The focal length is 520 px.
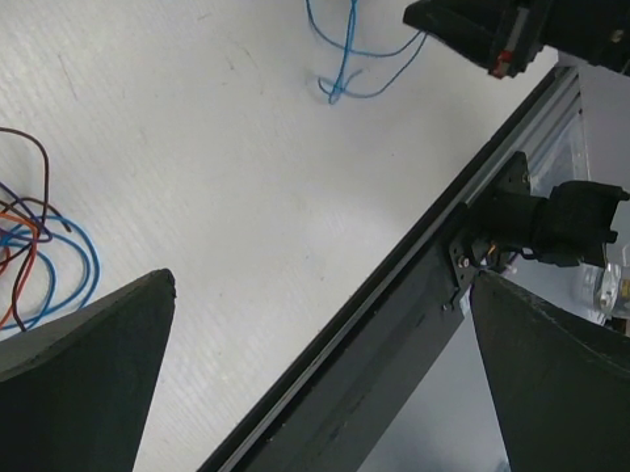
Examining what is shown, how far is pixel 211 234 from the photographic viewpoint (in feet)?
1.17

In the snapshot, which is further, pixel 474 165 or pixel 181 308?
pixel 474 165

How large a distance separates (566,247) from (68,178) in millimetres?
466

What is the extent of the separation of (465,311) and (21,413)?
0.59 meters

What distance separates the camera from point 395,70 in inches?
18.08

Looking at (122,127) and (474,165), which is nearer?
(122,127)

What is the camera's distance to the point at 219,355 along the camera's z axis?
379mm

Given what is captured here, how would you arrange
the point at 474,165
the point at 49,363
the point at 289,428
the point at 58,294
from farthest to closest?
the point at 474,165
the point at 289,428
the point at 58,294
the point at 49,363

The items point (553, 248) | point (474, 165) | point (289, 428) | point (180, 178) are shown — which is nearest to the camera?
point (180, 178)

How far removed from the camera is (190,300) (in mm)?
353

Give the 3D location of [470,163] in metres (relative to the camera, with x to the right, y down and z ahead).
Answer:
(0.178, -0.083, 0.581)

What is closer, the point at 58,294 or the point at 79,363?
the point at 79,363

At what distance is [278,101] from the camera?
0.38 m

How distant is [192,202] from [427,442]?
1.448ft

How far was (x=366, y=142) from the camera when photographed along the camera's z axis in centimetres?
44.9

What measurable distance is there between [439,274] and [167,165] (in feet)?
1.12

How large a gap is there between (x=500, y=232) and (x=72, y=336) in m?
0.56

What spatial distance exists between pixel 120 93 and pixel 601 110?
0.74 m

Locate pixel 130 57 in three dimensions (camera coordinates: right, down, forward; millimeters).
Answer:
(-106, -103, 294)

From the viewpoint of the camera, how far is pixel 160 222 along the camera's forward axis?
326 millimetres

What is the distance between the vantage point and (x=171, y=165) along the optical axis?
0.32 m

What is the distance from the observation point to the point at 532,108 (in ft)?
2.20

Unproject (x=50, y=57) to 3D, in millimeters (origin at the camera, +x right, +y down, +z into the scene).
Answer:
(-137, -93, 265)
